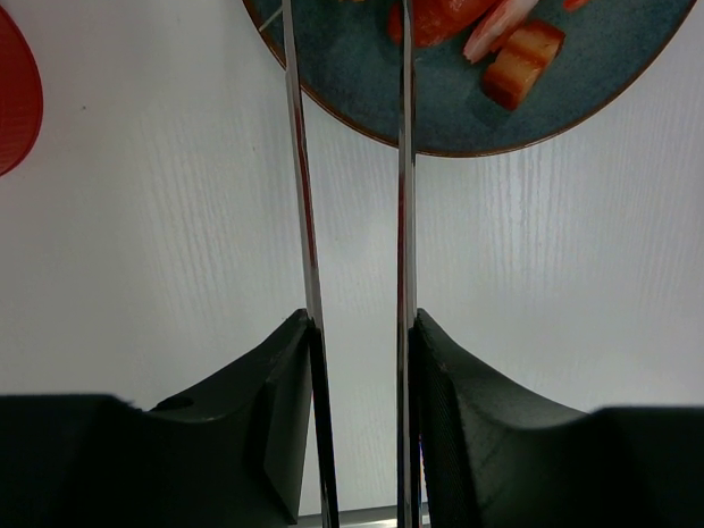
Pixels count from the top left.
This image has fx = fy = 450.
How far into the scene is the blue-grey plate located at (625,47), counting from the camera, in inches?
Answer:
roughly 7.9 inches
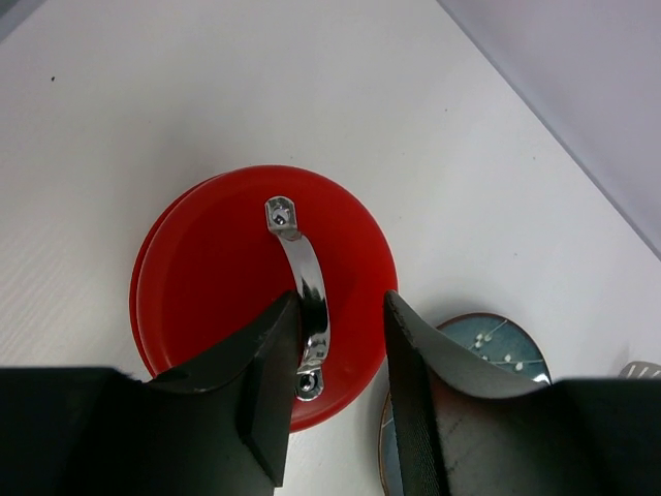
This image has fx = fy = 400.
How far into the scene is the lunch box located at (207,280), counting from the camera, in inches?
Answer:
roughly 5.7 inches
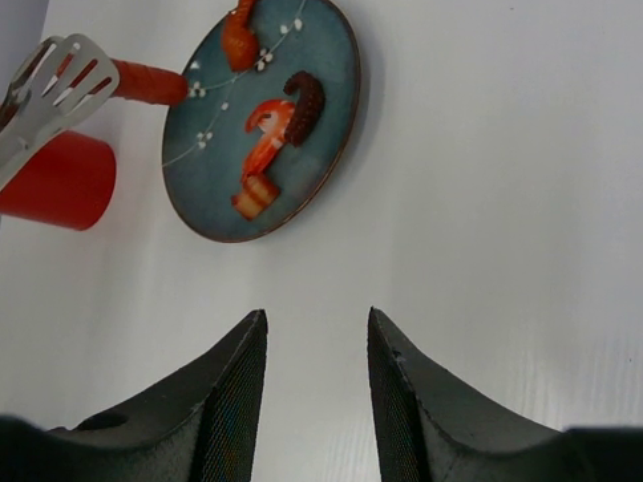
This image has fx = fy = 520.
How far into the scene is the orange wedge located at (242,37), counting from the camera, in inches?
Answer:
roughly 17.1 inches
